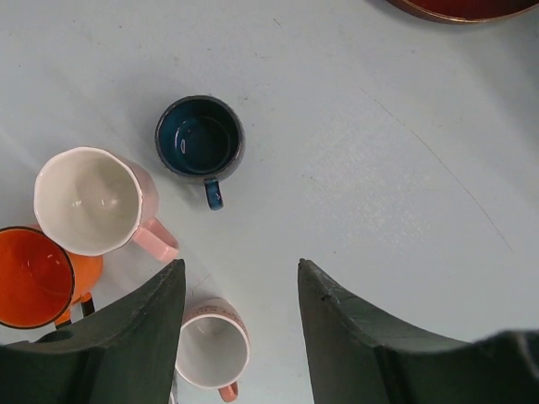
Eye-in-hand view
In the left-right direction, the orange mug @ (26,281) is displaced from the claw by 22.1 cm to the left.
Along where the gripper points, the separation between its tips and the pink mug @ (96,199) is 18.0 cm.
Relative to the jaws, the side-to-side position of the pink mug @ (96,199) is 15.4 cm to the left.
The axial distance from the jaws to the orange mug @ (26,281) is 10.6 cm.
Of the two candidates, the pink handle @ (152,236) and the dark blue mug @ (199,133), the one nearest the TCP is the pink handle.
